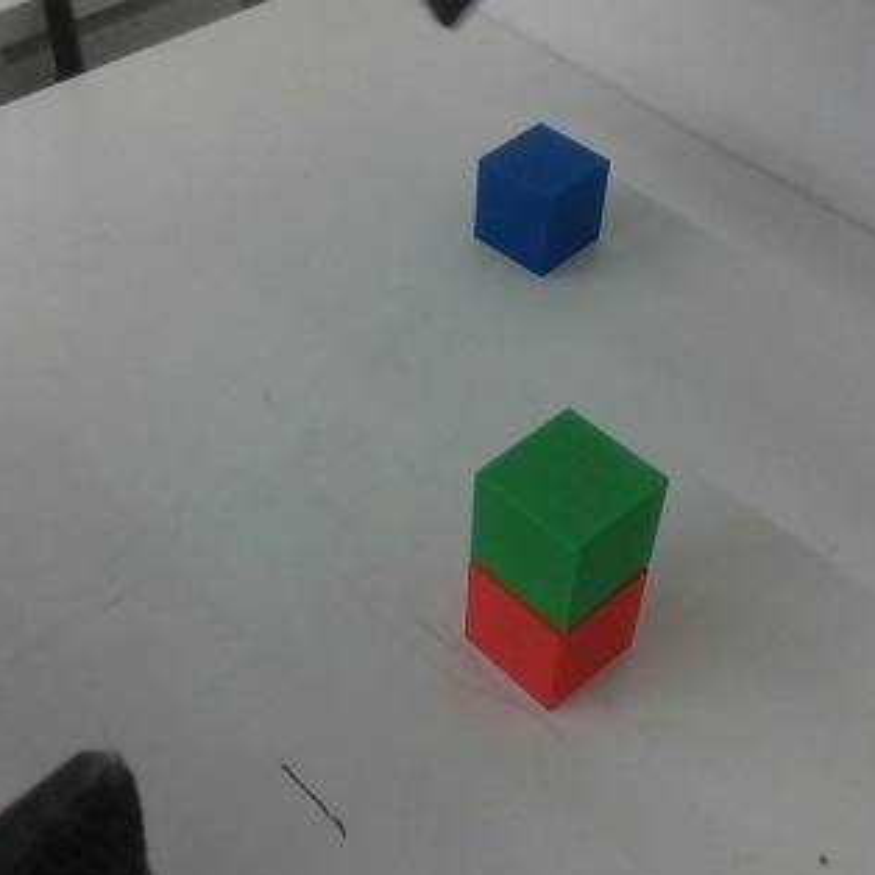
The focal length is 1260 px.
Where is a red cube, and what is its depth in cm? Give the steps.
Location: (550, 633)
Opposite edges: (467, 634), (631, 642)
Size in the image = √((631 - 467)² + (642 - 634)²) = 164 px
True size ≈ 6.7 cm
Depth = focal length · true size / size in the image = 1260 · 6.7 / 164 = 51.5 cm
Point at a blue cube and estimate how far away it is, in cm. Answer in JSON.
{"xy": [541, 199], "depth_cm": 65.1}
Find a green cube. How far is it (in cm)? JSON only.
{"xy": [564, 514], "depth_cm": 44.1}
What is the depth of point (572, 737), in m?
0.493
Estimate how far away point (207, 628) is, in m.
0.517
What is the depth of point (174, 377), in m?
0.618
